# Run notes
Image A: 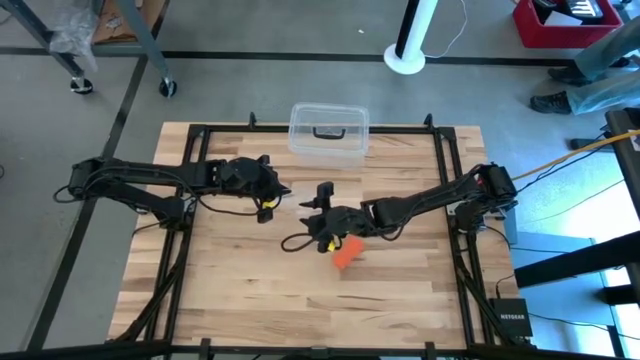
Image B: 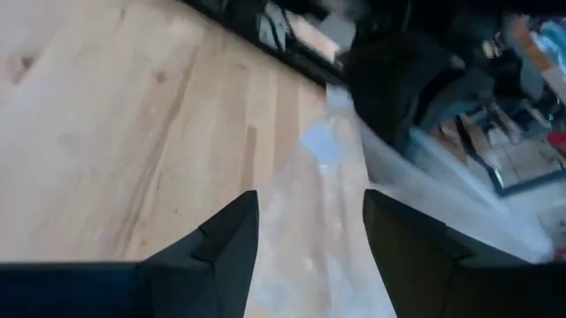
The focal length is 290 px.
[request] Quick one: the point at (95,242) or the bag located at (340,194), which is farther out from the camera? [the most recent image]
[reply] the bag located at (340,194)
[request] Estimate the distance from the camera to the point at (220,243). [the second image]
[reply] about 6.6cm
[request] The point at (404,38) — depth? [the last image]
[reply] about 13.6cm
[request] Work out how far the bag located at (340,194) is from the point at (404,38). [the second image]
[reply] about 32.7cm
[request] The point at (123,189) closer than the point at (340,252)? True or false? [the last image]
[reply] true
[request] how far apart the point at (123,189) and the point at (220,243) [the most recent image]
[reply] about 23.2cm
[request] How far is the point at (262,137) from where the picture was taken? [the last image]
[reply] about 39.5cm
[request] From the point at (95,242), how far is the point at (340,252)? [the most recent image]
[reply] about 28.4cm
